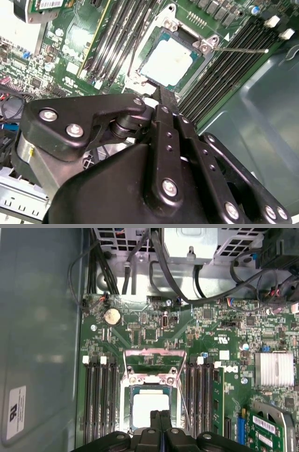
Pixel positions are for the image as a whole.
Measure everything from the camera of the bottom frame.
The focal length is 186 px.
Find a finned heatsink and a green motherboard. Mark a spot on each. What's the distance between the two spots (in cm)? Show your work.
Finned heatsink: at (274, 368), depth ≈ 23.4 cm
Green motherboard: at (154, 335), depth ≈ 23.9 cm
Gap across the image ≈ 16.0 cm
Depth gap = 23.9 − 23.4 = 0.5 cm
Distance = √(gap across the image² + depth gap²) = √(16.0² + 0.5²) = 16.0 cm
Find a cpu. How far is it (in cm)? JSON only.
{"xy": [150, 405], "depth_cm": 22.4}
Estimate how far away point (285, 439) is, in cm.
16.7
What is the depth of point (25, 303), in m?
0.124
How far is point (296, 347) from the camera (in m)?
0.247
